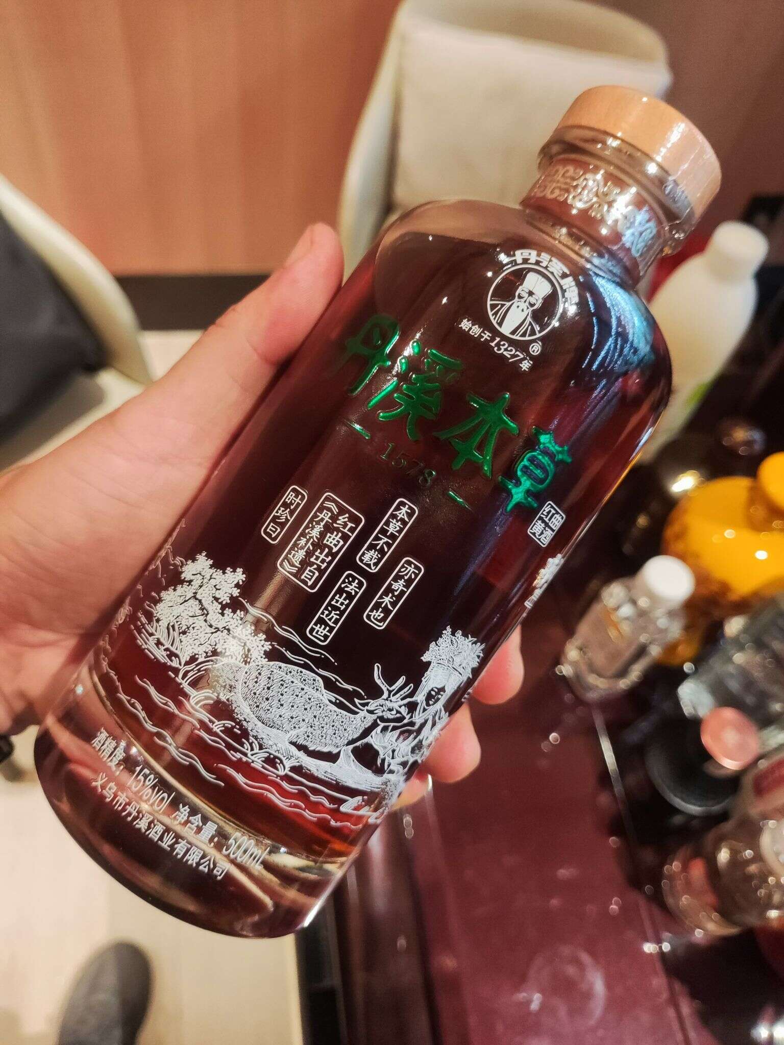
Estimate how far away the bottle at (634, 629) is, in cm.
49.9
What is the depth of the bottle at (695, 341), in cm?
60.3
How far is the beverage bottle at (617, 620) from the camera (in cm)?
49.9
